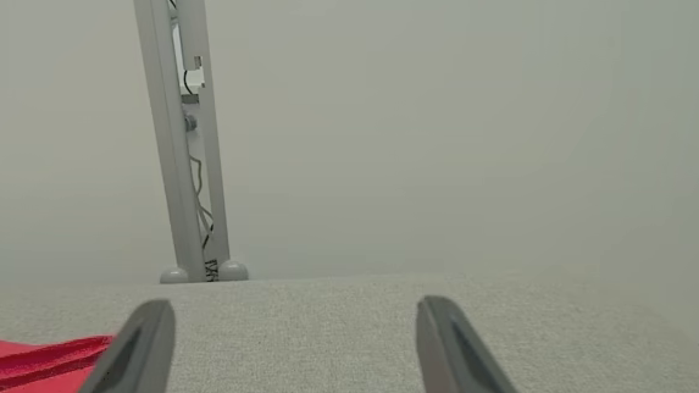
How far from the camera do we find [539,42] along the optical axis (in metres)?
0.71

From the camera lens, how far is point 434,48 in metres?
0.70

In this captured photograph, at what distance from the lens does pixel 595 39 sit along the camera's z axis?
2.342 feet

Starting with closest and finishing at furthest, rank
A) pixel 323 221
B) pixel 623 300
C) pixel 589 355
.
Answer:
pixel 589 355 < pixel 623 300 < pixel 323 221

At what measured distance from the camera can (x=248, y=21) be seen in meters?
0.67

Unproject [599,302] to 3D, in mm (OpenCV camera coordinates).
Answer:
(180, 78, 449)

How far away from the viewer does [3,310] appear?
412 mm

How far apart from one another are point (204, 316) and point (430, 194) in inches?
16.27

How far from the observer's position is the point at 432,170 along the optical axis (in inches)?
29.44

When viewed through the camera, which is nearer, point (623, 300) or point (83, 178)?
point (623, 300)

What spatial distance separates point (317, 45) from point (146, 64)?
0.19 meters

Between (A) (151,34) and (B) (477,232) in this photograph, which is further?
(B) (477,232)

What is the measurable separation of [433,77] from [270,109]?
189mm

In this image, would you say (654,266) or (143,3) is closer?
(143,3)

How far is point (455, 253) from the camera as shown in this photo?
788 mm

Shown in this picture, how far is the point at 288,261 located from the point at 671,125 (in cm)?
48.5

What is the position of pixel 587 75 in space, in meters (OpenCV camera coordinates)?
(0.266, -0.135, 0.726)

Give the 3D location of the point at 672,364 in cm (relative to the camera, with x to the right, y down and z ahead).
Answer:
(19.6, 10.3, 37.6)

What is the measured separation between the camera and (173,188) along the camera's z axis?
28.12 inches

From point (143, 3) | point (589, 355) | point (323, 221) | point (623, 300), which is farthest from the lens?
point (323, 221)

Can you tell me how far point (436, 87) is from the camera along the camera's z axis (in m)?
0.71

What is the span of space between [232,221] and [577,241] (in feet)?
1.45

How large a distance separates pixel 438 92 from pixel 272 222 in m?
0.25
